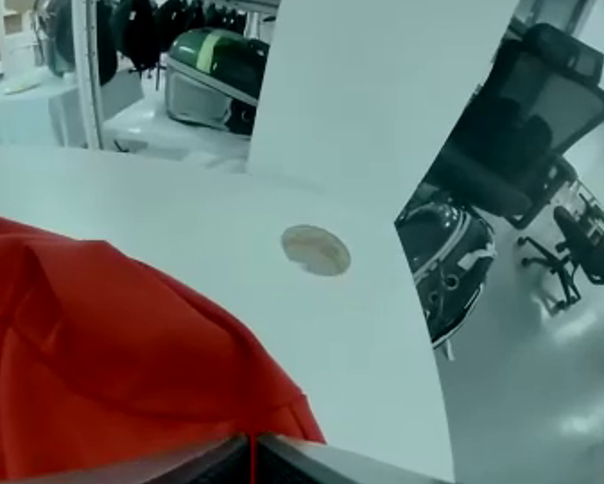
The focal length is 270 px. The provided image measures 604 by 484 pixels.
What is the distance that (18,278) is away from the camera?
97 mm

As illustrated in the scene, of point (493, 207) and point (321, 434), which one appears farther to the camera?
point (493, 207)

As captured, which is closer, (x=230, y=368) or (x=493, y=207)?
(x=230, y=368)

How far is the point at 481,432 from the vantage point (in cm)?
70.1

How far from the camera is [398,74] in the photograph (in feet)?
1.02

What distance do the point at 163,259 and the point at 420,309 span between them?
195 mm

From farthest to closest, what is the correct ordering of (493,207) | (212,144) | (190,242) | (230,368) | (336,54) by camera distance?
(493,207) > (212,144) > (336,54) > (190,242) > (230,368)

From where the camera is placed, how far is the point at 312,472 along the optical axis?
64 millimetres

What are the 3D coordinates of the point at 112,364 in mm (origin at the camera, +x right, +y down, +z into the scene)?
(-86, 54, 96)

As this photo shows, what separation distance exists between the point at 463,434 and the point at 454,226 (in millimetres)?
671

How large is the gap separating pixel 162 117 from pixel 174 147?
15.9 centimetres

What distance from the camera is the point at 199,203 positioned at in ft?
0.73

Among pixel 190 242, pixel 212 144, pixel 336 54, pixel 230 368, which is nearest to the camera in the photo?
pixel 230 368

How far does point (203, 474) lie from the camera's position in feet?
0.20

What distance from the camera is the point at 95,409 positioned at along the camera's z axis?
0.298 feet

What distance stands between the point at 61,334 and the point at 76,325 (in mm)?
13

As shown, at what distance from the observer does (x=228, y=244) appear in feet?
0.64

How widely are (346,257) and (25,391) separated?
0.24 metres

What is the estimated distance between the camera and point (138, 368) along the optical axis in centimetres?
9.3

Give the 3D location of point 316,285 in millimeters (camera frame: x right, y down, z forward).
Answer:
(10, 30, 189)

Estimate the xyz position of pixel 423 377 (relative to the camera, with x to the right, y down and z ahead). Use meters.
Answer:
(0.083, 0.085, 0.160)

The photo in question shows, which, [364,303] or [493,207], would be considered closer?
[364,303]

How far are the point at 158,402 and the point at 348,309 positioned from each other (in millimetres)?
132
